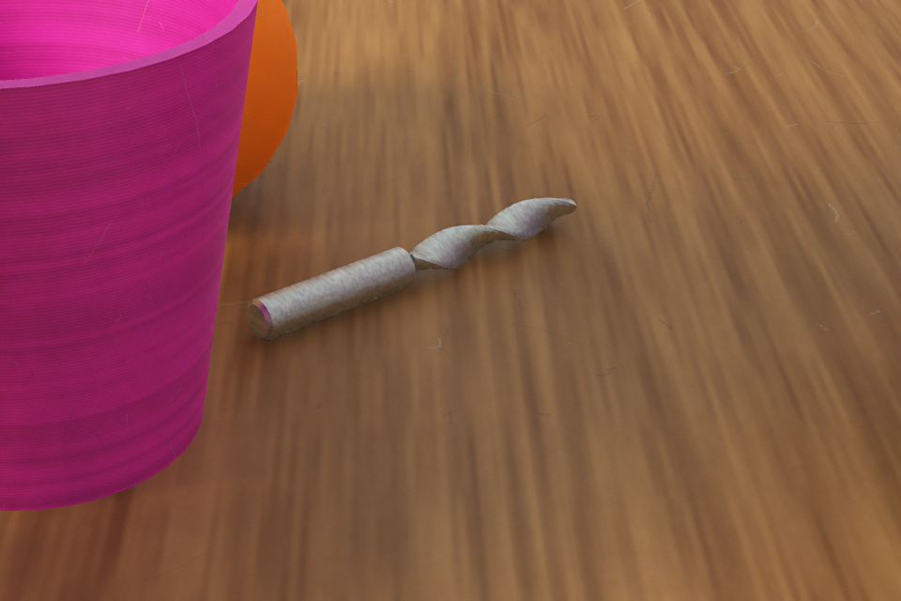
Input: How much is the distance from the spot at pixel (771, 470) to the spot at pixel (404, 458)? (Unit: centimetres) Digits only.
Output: 6.4
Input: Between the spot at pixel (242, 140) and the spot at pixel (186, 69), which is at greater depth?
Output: spot at pixel (242, 140)
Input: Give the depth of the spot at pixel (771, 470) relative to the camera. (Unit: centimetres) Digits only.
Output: 29.4
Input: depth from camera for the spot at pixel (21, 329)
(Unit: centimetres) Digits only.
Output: 25.4
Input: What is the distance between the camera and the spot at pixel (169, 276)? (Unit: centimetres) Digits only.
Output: 26.4
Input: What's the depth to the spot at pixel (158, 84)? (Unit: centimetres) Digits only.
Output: 24.1
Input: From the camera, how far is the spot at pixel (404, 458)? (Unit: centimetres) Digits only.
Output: 29.4
